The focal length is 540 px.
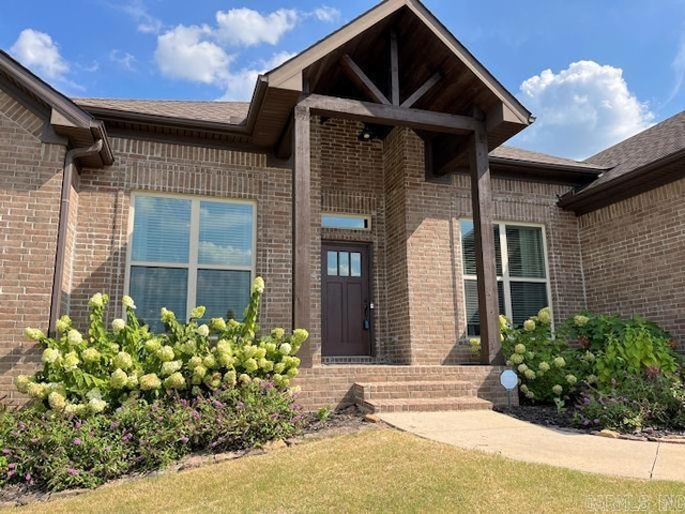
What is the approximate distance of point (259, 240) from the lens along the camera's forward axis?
8.22m

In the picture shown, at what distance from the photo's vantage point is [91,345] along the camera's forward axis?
584 cm

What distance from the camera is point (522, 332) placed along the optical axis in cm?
831

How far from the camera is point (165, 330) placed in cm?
761

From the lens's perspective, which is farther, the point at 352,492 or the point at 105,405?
the point at 105,405

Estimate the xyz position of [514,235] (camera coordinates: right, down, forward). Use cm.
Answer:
(307, -39, 973)

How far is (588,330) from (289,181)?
500 cm

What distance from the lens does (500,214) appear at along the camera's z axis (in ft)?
31.4

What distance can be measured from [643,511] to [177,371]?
13.7 ft

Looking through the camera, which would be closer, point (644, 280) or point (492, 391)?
point (492, 391)

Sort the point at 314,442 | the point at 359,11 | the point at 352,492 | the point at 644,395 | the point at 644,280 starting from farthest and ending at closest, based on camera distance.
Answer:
the point at 644,280, the point at 359,11, the point at 644,395, the point at 314,442, the point at 352,492

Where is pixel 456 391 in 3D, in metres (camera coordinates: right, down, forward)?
(1.38, 1.63, 6.61)

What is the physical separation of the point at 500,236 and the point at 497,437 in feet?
17.2

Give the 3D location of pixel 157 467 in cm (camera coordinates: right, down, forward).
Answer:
(-154, 175, 455)

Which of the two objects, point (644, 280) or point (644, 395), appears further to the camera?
point (644, 280)

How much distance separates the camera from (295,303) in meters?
6.45

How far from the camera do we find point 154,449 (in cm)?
457

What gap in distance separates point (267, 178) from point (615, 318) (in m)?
5.58

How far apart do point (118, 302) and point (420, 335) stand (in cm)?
442

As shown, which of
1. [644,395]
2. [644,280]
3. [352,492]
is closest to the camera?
[352,492]

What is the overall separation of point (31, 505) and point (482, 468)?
328cm

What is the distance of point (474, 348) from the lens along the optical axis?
838 cm

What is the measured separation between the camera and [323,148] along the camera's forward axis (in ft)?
30.5
